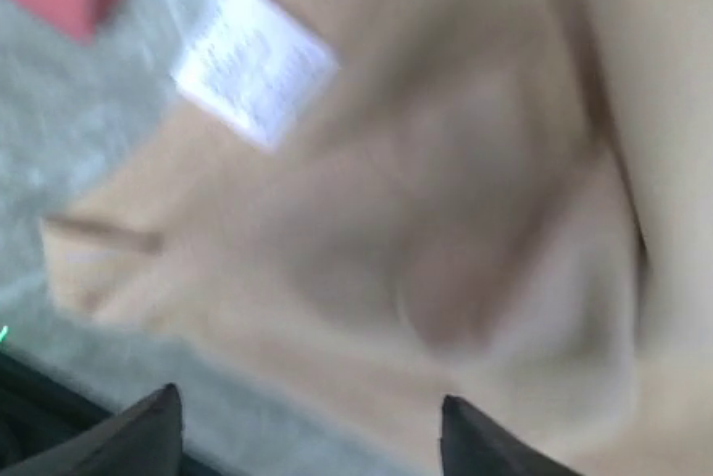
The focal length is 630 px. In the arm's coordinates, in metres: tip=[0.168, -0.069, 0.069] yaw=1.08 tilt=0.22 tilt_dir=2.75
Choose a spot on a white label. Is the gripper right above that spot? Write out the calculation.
White label: at (257, 68)
Where the gripper would land: (322, 261)
Gap right in the image ≈ -0.016 m
Gap up in the image ≈ 0.062 m
Image right, in the arm's axes = (cos(yaw), sin(yaw)) = (cos(1.08), sin(1.08)) = (0.471, 0.882)
Image up, in the arm's axes = (-sin(yaw), cos(yaw)) = (-0.882, 0.471)
Move = gap right · image right + gap up · image up = -0.016 · (0.471, 0.882) + 0.062 · (-0.882, 0.471) = (-0.062, 0.015) m
New position = tip + move = (0.168, -0.069) + (-0.062, 0.015) = (0.106, -0.054) m
Distance to move = √((-0.062)² + 0.015²) = 0.064 m
Lined up (within 0.02 m)? 0.064 ≥ 0.02, so no
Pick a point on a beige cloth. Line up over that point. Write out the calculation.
Beige cloth: at (439, 242)
Where the gripper would land: (322, 261)
Gap right in the image ≈ 0.035 m
Gap up in the image ≈ 0.012 m
Image right, in the arm's axes = (cos(yaw), sin(yaw)) = (cos(1.08), sin(1.08)) = (0.471, 0.882)
Image up, in the arm's axes = (-sin(yaw), cos(yaw)) = (-0.882, 0.471)
Move = gap right · image right + gap up · image up = 0.035 · (0.471, 0.882) + 0.012 · (-0.882, 0.471) = (0.006, 0.037) m
New position = tip + move = (0.168, -0.069) + (0.006, 0.037) = (0.174, -0.032) m
Distance to move = √(0.006² + 0.037²) = 0.037 m
Lined up already (within 0.02 m)? 0.037 ≥ 0.02, so no
